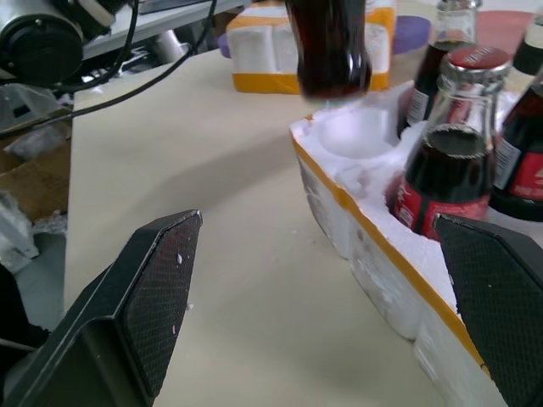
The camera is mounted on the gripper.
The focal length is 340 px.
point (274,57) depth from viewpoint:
495 mm
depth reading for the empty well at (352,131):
291 mm
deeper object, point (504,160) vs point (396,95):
point (396,95)
